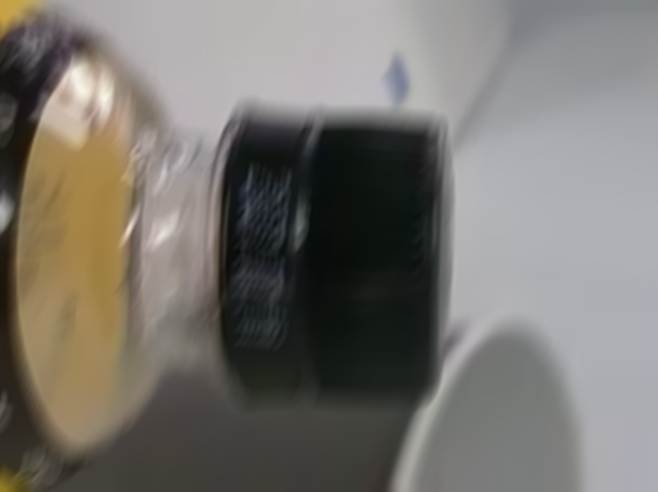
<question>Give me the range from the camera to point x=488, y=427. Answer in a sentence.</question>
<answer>Point x=488, y=427 appears at a camera distance of 17.2 in.</answer>
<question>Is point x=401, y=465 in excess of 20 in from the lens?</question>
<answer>Nope.</answer>
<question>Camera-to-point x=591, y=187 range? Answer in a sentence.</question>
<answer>Relative to the camera, point x=591, y=187 sits at a depth of 27.7 in.</answer>
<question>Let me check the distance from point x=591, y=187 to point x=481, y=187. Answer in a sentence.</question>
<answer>Going straight from point x=591, y=187 to point x=481, y=187 covers 3.6 in.</answer>
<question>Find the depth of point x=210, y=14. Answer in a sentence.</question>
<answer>Judging by eye, point x=210, y=14 is 22.9 in from the camera.</answer>
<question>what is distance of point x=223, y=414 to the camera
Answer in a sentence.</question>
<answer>Judging by eye, point x=223, y=414 is 13.6 in from the camera.</answer>
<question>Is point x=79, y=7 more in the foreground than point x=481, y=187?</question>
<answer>Yep.</answer>
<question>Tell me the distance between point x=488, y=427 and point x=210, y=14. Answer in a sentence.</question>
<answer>Point x=488, y=427 and point x=210, y=14 sit about 12.7 in from each other.</answer>
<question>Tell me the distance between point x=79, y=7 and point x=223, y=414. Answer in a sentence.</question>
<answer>The distance of point x=79, y=7 from point x=223, y=414 is about 10.2 in.</answer>
